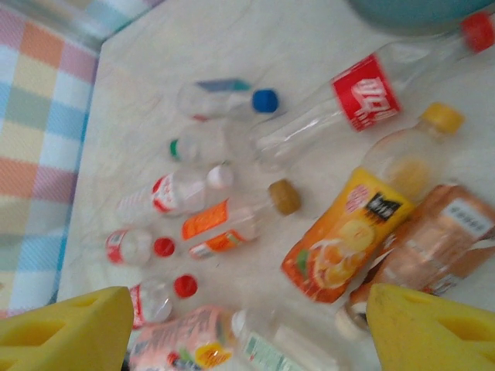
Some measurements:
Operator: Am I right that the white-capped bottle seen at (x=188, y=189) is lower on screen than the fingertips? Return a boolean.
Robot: false
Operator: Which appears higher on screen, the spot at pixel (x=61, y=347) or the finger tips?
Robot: the finger tips
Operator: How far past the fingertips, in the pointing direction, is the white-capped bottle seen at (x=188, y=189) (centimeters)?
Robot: 30.5
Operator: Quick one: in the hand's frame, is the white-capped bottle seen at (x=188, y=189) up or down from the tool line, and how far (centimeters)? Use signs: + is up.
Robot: -11.6
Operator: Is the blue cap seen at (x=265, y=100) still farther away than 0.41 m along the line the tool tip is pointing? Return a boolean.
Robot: false
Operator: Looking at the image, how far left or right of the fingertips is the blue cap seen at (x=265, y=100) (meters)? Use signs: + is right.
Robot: +0.024
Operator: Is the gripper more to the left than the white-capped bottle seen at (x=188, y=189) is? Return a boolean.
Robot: false
